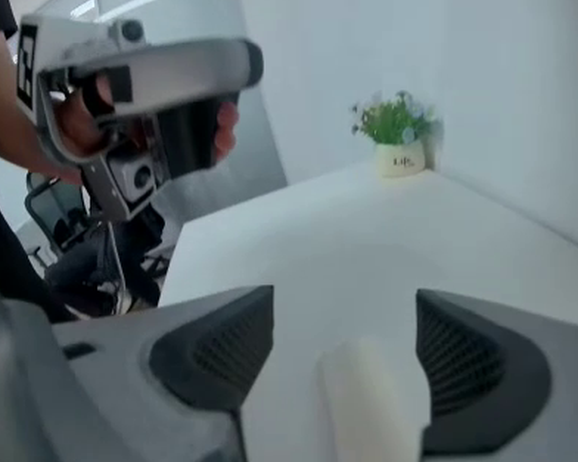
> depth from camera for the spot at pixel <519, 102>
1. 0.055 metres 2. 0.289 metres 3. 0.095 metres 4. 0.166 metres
4.
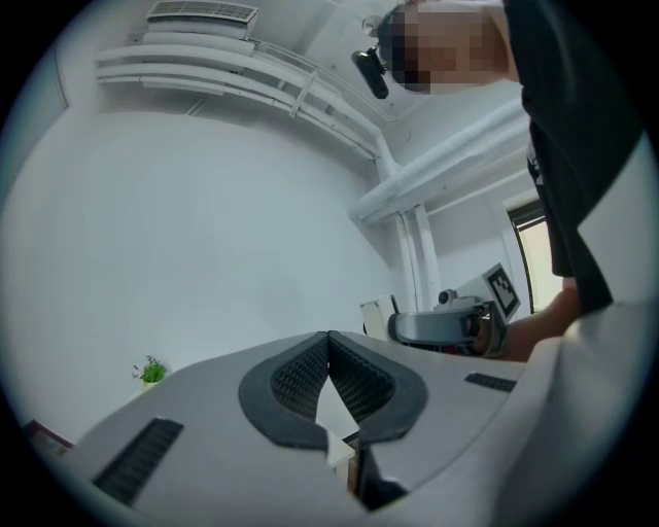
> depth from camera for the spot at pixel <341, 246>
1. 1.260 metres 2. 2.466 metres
1.
